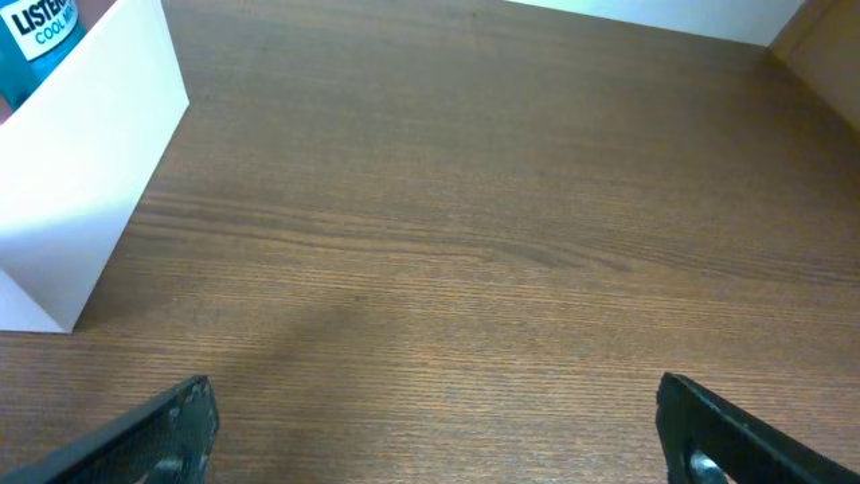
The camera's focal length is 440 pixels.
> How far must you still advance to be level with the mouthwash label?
The axial distance from the jaws to the mouthwash label is 0.167m.
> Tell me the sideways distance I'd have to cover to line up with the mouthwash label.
The lateral move that lines the hand up with the mouthwash label is 0.187m left.
